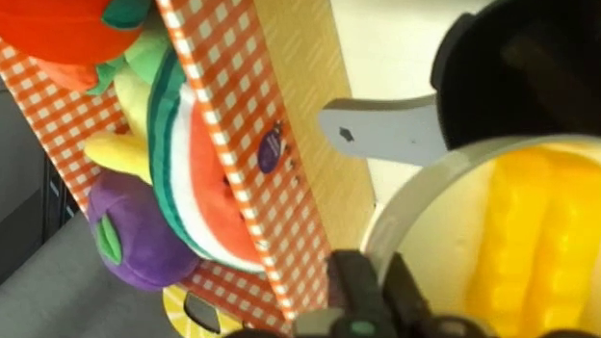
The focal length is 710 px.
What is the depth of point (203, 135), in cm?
30.5
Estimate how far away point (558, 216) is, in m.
0.18
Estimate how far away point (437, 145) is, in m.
0.24
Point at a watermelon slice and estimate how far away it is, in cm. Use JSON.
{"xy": [186, 171], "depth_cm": 31.7}
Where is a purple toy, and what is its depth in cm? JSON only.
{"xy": [143, 234], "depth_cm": 40.5}
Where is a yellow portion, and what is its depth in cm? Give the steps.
Position in the image: (542, 244)
Opposite edges: (482, 238), (596, 262)
Apparent span = sqrt((596 - 482)**2 + (262 - 238)**2) = 116 px
Physical span ~ 2.9 cm
Depth = focal length * physical span / apparent span = 710 * 2.9 / 116 = 17.8 cm
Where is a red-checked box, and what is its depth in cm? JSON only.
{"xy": [215, 37], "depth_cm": 26.9}
